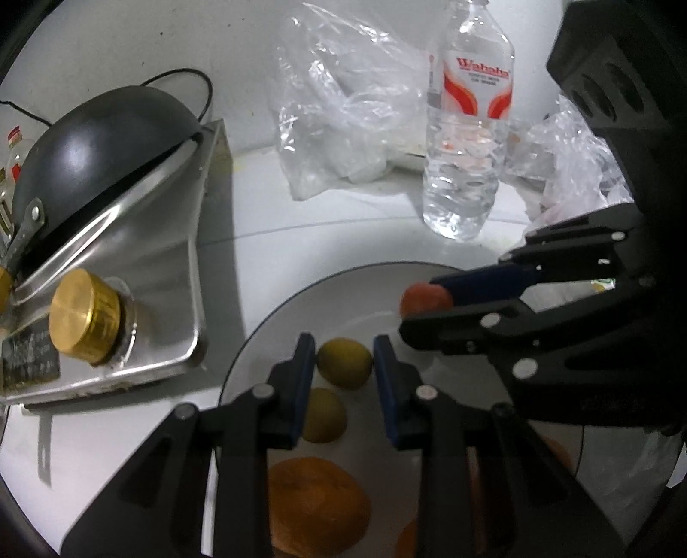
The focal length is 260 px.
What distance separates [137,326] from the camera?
0.283 ft

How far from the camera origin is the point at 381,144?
8.85 inches

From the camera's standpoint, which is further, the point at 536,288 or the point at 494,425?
the point at 536,288

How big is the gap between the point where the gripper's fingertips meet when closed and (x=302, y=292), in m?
0.035

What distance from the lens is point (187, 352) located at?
0.278ft

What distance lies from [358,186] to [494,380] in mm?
238

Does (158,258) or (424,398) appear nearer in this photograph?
(424,398)

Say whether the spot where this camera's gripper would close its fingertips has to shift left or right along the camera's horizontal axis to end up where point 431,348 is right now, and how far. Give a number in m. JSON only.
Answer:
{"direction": "right", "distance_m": 0.041}

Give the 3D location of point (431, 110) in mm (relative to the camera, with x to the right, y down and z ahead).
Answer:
(65, -119, 153)

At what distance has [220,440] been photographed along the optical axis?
2.42 inches

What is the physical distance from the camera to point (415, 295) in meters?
0.124

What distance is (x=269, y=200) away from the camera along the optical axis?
0.916 feet

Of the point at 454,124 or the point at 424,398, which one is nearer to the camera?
the point at 424,398

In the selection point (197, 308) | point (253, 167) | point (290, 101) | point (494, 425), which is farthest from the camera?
point (253, 167)

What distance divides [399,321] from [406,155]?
7.22 inches

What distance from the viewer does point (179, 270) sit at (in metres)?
0.101

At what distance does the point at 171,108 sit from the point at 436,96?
0.895 feet

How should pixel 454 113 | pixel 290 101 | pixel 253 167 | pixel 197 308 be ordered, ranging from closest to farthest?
pixel 197 308 → pixel 454 113 → pixel 290 101 → pixel 253 167

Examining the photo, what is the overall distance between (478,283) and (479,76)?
0.435 ft

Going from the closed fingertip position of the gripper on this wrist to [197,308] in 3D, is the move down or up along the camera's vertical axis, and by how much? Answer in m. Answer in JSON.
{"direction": "up", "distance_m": 0.022}

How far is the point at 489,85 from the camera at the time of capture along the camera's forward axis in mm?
116

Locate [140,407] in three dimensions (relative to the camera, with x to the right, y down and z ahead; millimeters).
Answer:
(-134, 87, 122)

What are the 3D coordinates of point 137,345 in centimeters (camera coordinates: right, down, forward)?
(-8.5, 2.8, 8.3)

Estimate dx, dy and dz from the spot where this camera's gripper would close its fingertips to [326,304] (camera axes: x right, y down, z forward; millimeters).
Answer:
(-7, -20, 12)

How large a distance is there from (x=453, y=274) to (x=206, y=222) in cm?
25.2

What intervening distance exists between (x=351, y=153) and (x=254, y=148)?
0.273 metres

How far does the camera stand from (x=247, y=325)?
6.58 inches
